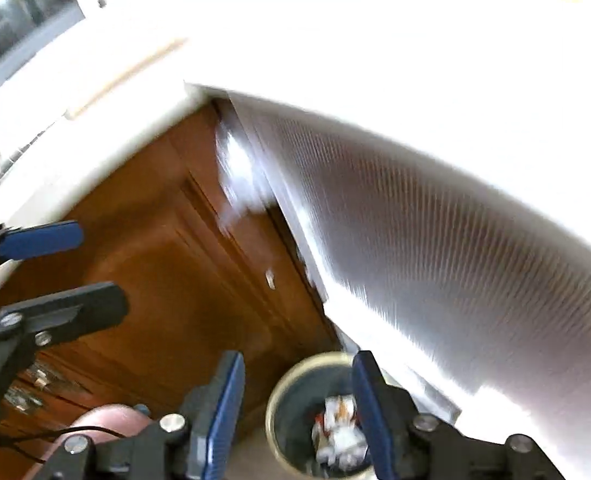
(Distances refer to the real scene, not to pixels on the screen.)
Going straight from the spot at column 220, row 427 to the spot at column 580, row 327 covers 16.2 centimeters.
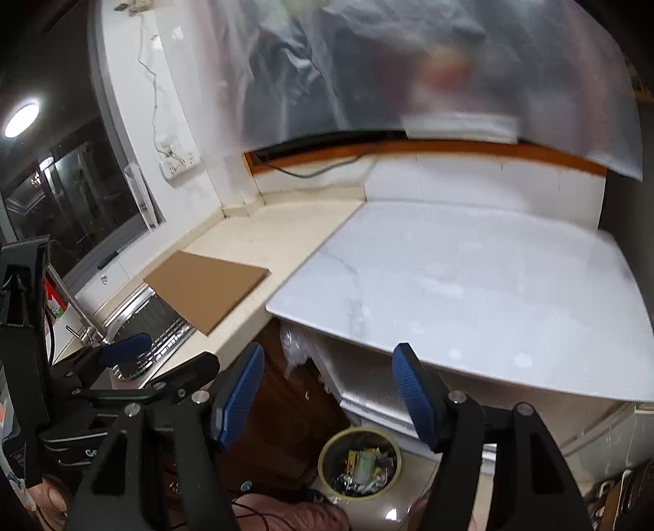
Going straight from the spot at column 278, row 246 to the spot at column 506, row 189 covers 50.8 centimeters.
